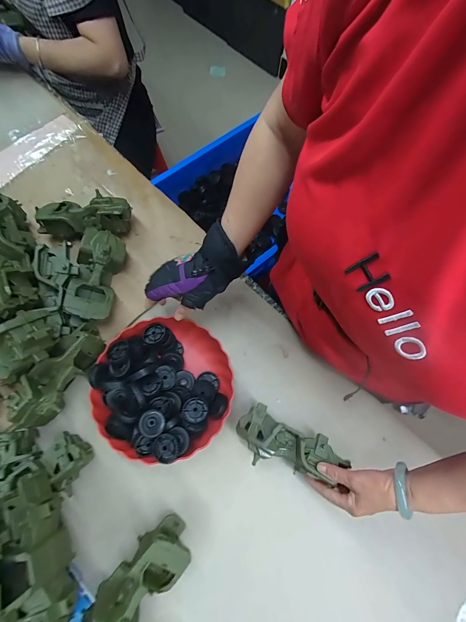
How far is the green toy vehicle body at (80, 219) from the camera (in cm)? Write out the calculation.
Edges: (35, 220), (131, 209)
True span ~ 20.1 cm
Span in pixels = sqrt((131 - 35)**2 + (220 - 209)**2) = 97 px
Focal length ~ 280 px
Depth = focal length * true span / span in pixels = 280 * 20.1 / 97 = 58.0 cm
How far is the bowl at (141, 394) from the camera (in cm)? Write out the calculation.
Edges: (159, 317), (159, 463)
True span ~ 26.2 cm
Span in pixels = 463 - 317 = 146 px
Depth = focal length * true span / span in pixels = 280 * 26.2 / 146 = 50.2 cm
